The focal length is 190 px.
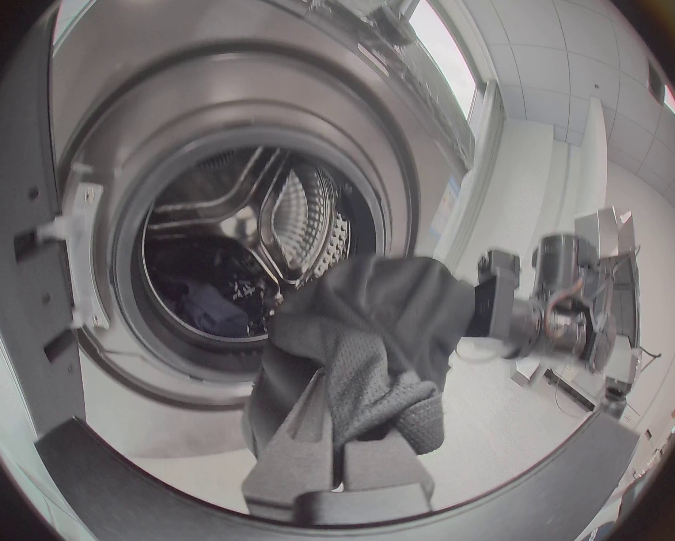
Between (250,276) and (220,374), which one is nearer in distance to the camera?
(220,374)

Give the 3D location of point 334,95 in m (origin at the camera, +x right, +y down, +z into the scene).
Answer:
(-0.002, -0.167, 0.142)

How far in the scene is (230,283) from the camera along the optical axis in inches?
18.76

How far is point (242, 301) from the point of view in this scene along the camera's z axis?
461 mm

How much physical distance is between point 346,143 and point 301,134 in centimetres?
5.3

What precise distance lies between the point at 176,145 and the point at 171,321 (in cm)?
21.9

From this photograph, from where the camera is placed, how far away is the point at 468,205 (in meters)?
1.748

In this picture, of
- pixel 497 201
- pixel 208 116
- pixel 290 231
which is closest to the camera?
pixel 208 116

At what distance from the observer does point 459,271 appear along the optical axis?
7.186ft

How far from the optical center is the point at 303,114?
0.139 meters

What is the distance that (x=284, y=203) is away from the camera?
1.517 ft

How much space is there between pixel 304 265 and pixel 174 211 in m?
0.379

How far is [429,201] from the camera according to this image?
28.1 cm

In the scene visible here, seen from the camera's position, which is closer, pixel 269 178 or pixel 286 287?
pixel 269 178

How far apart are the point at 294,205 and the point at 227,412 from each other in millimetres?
478

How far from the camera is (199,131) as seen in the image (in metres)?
0.100

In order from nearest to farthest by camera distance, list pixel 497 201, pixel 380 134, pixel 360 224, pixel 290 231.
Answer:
pixel 380 134 < pixel 360 224 < pixel 290 231 < pixel 497 201

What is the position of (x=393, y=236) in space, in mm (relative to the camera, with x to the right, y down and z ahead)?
(84, -51, 281)

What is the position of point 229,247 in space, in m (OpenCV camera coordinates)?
(-0.264, -0.055, 0.426)

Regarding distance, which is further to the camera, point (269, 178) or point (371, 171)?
point (269, 178)

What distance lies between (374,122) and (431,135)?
10.2 centimetres

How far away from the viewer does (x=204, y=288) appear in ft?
0.970

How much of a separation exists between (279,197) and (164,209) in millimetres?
266
